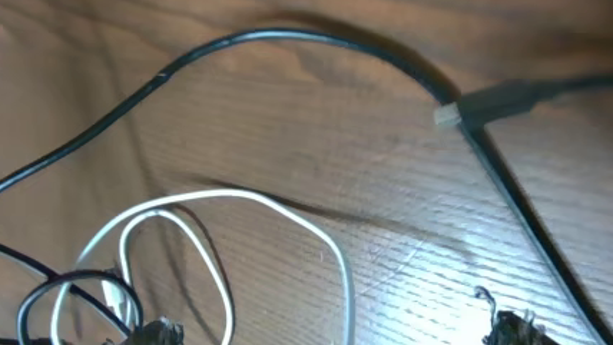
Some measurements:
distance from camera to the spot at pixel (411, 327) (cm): 18.0
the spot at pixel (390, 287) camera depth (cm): 18.4
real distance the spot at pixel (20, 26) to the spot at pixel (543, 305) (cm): 35.3
